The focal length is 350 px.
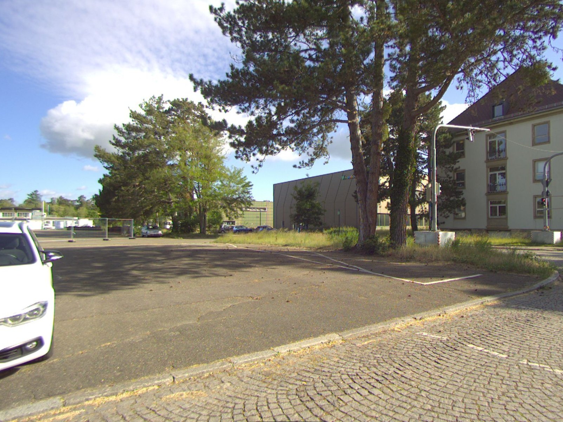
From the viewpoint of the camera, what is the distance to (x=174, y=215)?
4309 centimetres

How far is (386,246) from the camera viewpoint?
14.9 metres

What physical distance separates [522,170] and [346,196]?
26.1 metres

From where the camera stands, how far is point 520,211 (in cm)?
3488

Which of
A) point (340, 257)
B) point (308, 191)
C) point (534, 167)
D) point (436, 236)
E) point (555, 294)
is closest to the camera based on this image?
point (555, 294)

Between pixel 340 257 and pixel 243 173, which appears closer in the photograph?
pixel 340 257

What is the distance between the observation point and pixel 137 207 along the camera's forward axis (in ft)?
145

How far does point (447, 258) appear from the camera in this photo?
1195 centimetres

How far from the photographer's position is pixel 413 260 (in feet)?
39.5

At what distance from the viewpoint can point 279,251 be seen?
14160 mm

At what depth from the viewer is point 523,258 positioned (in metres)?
11.0

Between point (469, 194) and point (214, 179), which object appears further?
point (214, 179)

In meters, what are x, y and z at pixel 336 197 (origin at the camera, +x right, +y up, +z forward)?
(9.35, 2.26, 59.17)

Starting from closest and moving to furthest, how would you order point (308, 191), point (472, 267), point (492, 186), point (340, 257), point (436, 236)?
point (472, 267)
point (340, 257)
point (436, 236)
point (492, 186)
point (308, 191)

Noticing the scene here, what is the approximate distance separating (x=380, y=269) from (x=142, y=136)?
43012 mm

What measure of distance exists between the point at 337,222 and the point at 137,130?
1152 inches

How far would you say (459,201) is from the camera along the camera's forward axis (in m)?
36.2

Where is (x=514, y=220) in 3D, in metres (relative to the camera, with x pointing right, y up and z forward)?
(24.12, -0.96, 35.38)

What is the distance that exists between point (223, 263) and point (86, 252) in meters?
6.04

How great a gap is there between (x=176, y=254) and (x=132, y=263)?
7.90 ft

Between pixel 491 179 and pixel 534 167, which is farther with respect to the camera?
pixel 491 179

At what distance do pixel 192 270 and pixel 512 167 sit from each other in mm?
37603

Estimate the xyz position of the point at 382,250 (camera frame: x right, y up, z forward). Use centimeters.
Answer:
(413, -154, 1407)
